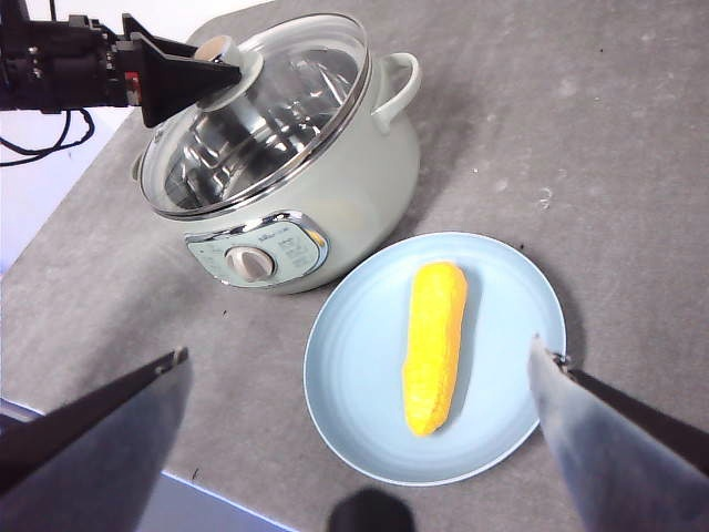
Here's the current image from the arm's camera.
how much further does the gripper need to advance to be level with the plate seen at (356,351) Around 24.0 centimetres
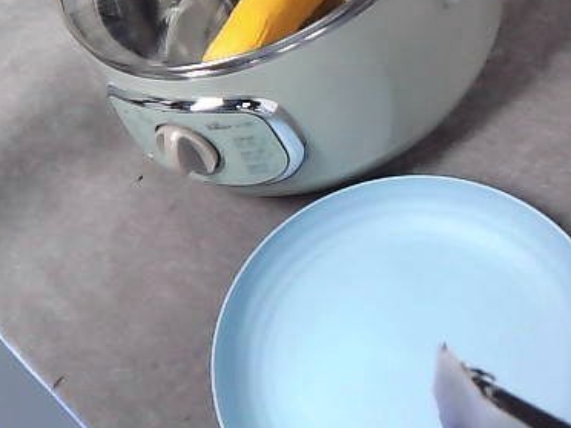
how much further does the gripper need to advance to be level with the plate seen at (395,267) Around 24.2 centimetres
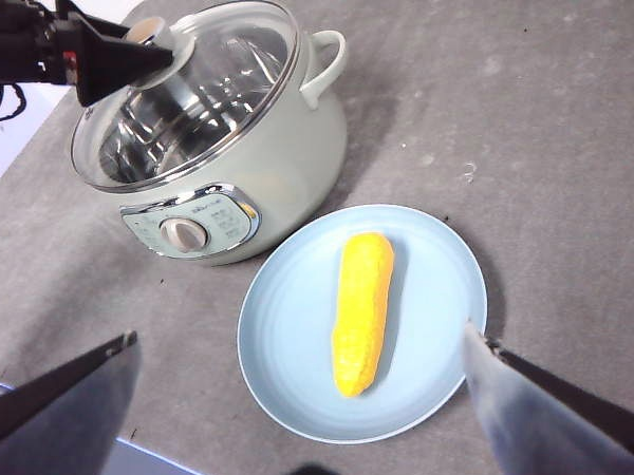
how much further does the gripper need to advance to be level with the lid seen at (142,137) Around 39.9 centimetres
